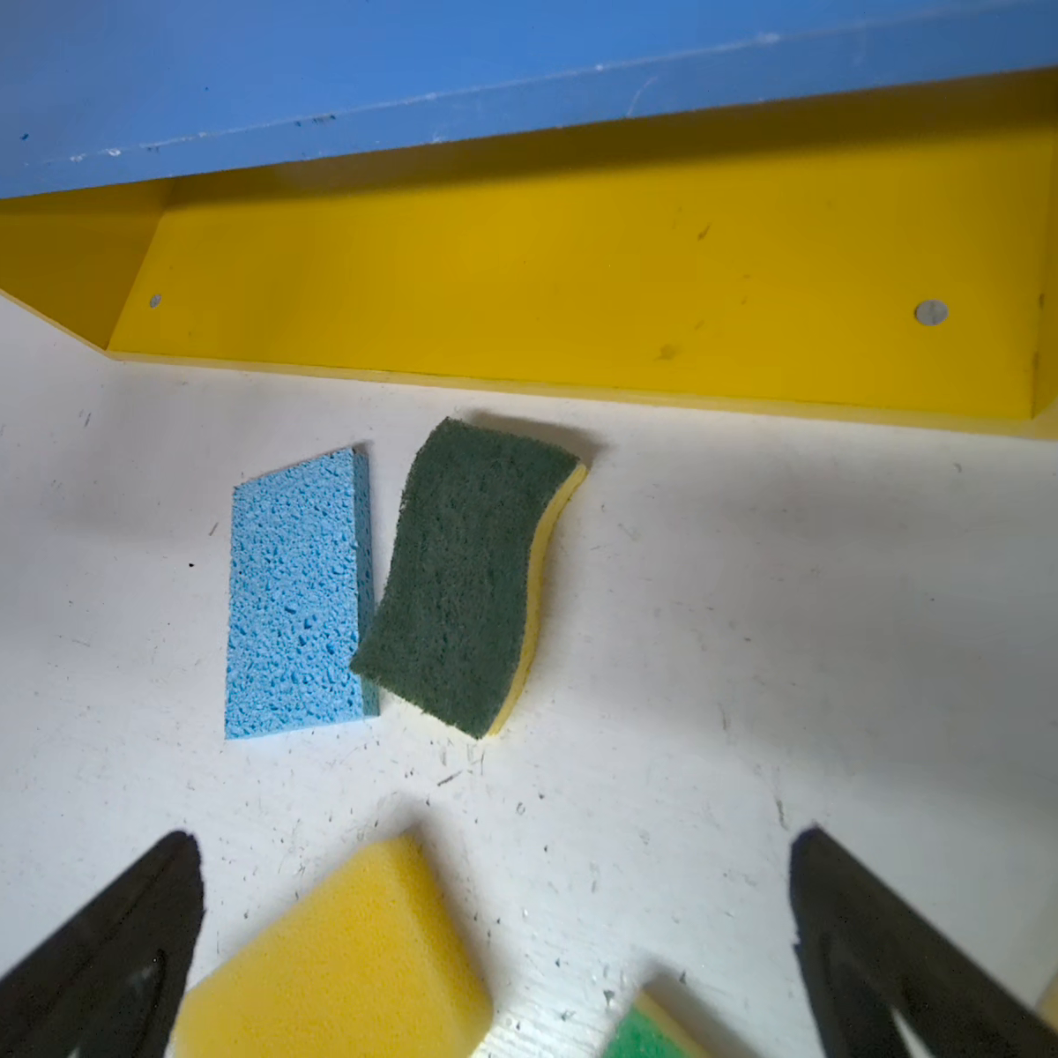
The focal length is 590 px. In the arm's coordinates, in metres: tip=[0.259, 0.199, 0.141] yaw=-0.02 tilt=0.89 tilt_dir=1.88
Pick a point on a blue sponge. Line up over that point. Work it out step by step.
Blue sponge: pixel (301, 597)
Going straight down, the gripper lands at: (636, 809)
Error right in the image: about -0.146 m
Error up in the image: about 0.081 m
Image right, in the arm's axes = (cos(yaw), sin(yaw)) = (cos(-0.02), sin(-0.02)) = (1.000, -0.020)
Image up, in the arm's axes = (-sin(yaw), cos(yaw)) = (0.020, 1.000)
Move = error right * image right + error up * image up = -0.146 * (1.000, -0.020) + 0.081 * (0.020, 1.000) = (-0.144, 0.084) m
Target = tip + move = (0.259, 0.199) + (-0.144, 0.084) = (0.115, 0.283) m
Length of the move = sqrt((-0.144)^2 + 0.084^2) = 0.167 m
Lined up before moving (within 0.02 m)? 0.167 >= 0.02, so no
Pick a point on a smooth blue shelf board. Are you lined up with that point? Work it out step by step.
Smooth blue shelf board: pixel (55, 93)
Going straight down, the gripper lands at: (636, 809)
Error right in the image: about -0.175 m
Error up in the image: about 0.233 m
Image right, in the arm's axes = (cos(yaw), sin(yaw)) = (cos(-0.02), sin(-0.02)) = (1.000, -0.020)
Image up, in the arm's axes = (-sin(yaw), cos(yaw)) = (0.020, 1.000)
Move = error right * image right + error up * image up = -0.175 * (1.000, -0.020) + 0.233 * (0.020, 1.000) = (-0.170, 0.237) m
Target = tip + move = (0.259, 0.199) + (-0.170, 0.237) = (0.089, 0.436) m
Length of the move = sqrt((-0.170)^2 + 0.237^2) = 0.292 m
Lined up (within 0.02 m)? 0.292 >= 0.02, so no
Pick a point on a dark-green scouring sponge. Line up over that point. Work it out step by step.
Dark-green scouring sponge: pixel (449, 641)
Going straight down, the gripper lands at: (636, 809)
Error right in the image: about -0.065 m
Error up in the image: about 0.056 m
Image right, in the arm's axes = (cos(yaw), sin(yaw)) = (cos(-0.02), sin(-0.02)) = (1.000, -0.020)
Image up, in the arm's axes = (-sin(yaw), cos(yaw)) = (0.020, 1.000)
Move = error right * image right + error up * image up = -0.065 * (1.000, -0.020) + 0.056 * (0.020, 1.000) = (-0.064, 0.057) m
Target = tip + move = (0.259, 0.199) + (-0.064, 0.057) = (0.195, 0.256) m
Length of the move = sqrt((-0.064)^2 + 0.057^2) = 0.086 m
Lined up before moving (within 0.02 m)? 0.086 >= 0.02, so no
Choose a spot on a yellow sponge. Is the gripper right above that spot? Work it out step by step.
Yellow sponge: pixel (354, 979)
Going straight down, the gripper lands at: (636, 809)
Error right in the image: about -0.097 m
Error up in the image: about -0.052 m
Image right, in the arm's axes = (cos(yaw), sin(yaw)) = (cos(-0.02), sin(-0.02)) = (1.000, -0.020)
Image up, in the arm's axes = (-sin(yaw), cos(yaw)) = (0.020, 1.000)
Move = error right * image right + error up * image up = -0.097 * (1.000, -0.020) + (-0.052) * (0.020, 1.000) = (-0.098, -0.050) m
Target = tip + move = (0.259, 0.199) + (-0.098, -0.050) = (0.161, 0.149) m
Length of the move = sqrt((-0.098)^2 + (-0.050)^2) = 0.110 m
Lined up (within 0.02 m)? 0.110 >= 0.02, so no
